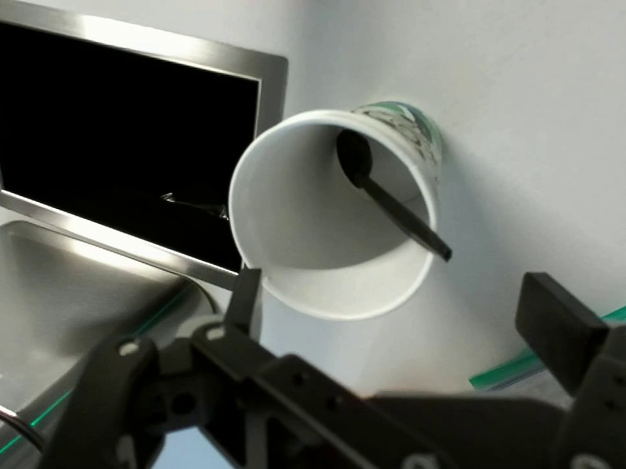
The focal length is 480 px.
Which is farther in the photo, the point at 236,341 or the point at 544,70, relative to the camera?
the point at 544,70

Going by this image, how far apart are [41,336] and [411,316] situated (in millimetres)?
257

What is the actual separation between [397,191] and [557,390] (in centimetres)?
16.6

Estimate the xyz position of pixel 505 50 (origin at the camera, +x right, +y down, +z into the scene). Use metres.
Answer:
(0.101, -0.097, 0.255)

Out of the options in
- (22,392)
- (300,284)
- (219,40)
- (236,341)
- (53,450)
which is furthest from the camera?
(219,40)

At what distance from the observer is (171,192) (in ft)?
1.251

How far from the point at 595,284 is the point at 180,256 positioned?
30.0 centimetres

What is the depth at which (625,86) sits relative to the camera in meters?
0.244

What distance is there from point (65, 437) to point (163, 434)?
35mm

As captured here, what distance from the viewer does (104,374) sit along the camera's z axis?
0.319ft

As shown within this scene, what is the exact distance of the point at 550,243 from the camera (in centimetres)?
28.7

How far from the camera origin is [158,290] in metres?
0.387

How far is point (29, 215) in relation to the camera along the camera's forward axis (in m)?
0.450

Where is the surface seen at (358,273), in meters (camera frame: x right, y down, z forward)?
(0.022, 0.019, 0.235)

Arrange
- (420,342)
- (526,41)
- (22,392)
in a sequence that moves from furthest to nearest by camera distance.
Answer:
1. (420,342)
2. (22,392)
3. (526,41)

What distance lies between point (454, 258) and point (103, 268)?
285 millimetres

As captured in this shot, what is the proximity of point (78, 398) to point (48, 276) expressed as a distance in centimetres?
33.8

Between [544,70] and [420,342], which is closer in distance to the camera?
[544,70]

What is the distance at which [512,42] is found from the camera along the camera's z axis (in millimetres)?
253

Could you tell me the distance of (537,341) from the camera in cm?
14.9

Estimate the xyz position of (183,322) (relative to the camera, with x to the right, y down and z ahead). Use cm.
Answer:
(-10.4, 7.0, 38.0)

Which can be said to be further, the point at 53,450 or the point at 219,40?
the point at 219,40

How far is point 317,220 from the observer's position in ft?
0.849
